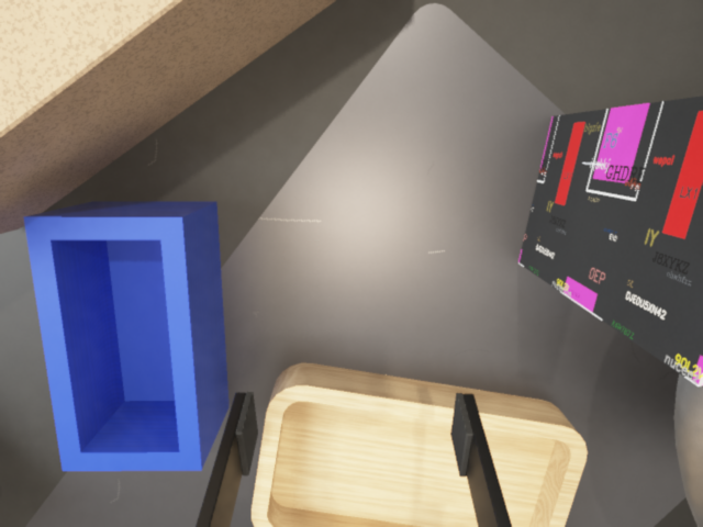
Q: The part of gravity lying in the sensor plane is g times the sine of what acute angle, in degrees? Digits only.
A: 14
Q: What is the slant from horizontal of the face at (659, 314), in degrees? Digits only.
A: 90
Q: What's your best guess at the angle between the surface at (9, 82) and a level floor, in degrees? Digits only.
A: 0
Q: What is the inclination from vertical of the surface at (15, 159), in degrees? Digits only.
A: 0
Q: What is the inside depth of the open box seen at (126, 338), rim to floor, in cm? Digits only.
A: 4
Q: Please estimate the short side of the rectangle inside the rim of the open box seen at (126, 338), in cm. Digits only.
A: 4
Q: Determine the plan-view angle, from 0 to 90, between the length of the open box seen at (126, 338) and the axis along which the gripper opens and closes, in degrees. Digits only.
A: 90
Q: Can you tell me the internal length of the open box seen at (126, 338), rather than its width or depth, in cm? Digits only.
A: 9
